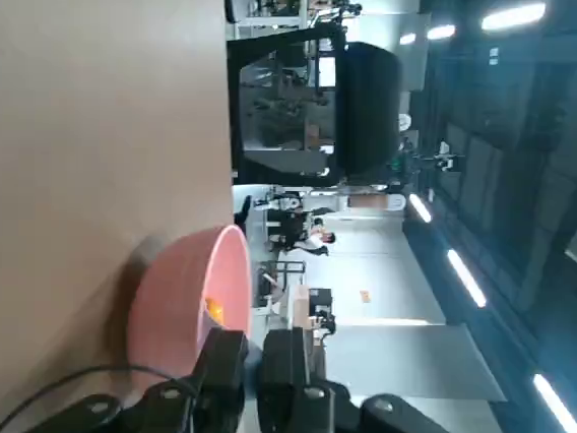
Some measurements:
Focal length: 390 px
3D dist the surface at (277, 153) to the surface at (490, 272) = 5.22 metres
the surface at (193, 204) z-depth = 0.37 metres
proximity winner the surface at (277, 153) vs the surface at (123, 61) = The surface at (123, 61)
distance between the surface at (489, 417) and the surface at (510, 160) = 3.35 metres
the surface at (477, 117) observed depth = 6.23 metres
camera-to-surface at (490, 272) distance = 5.60 metres
3D dist the surface at (477, 117) to the surface at (193, 204) = 6.79 metres
